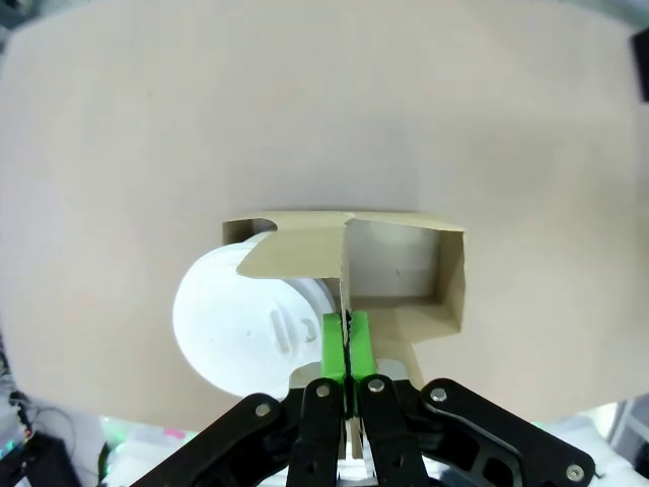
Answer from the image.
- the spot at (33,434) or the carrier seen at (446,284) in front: The carrier seen at (446,284)
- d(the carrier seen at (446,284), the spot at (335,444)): 33 centimetres
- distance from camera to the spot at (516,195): 39 centimetres
